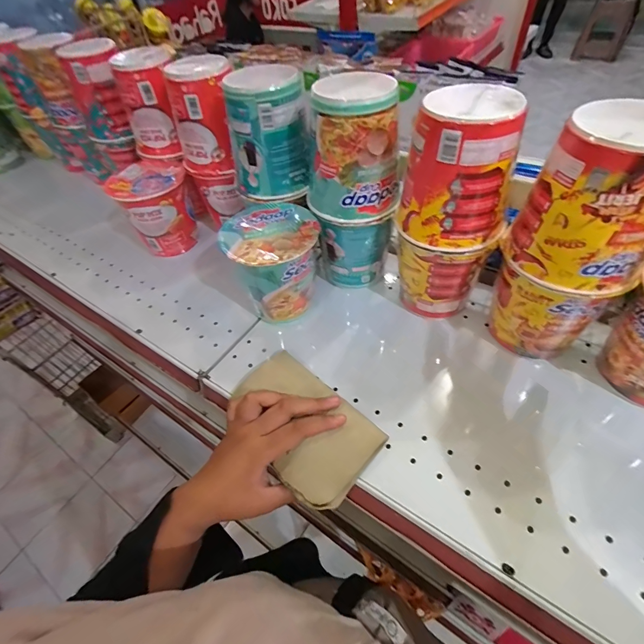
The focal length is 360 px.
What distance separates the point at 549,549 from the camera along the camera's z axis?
0.273 meters

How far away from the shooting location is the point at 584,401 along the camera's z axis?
34.1 centimetres

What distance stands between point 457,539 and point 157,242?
19.63 inches

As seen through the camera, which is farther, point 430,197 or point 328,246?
point 328,246

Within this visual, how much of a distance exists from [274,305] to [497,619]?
1.484ft

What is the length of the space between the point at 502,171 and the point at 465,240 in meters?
0.063

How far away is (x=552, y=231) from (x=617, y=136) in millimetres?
72

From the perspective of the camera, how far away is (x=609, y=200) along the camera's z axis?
0.240 metres

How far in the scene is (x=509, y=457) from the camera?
12.46 inches

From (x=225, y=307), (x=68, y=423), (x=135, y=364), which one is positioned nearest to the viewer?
(x=225, y=307)

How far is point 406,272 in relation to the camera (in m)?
0.400

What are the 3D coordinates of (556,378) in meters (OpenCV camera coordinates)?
(0.237, 0.057, 0.359)

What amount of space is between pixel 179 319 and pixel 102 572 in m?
0.274

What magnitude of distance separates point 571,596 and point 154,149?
2.169 feet

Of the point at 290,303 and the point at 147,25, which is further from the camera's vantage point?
the point at 147,25

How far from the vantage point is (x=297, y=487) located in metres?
0.327

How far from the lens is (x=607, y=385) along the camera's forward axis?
35.1 cm

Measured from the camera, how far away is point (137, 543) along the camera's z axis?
0.351 meters

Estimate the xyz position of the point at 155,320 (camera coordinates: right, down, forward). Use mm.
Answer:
(-217, -2, 464)

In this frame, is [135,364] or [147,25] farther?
[147,25]

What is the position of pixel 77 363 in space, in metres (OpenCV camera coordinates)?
(-0.861, 0.146, 1.252)

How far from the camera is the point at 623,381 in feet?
1.093

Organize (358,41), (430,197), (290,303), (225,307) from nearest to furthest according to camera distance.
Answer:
(430,197), (290,303), (225,307), (358,41)
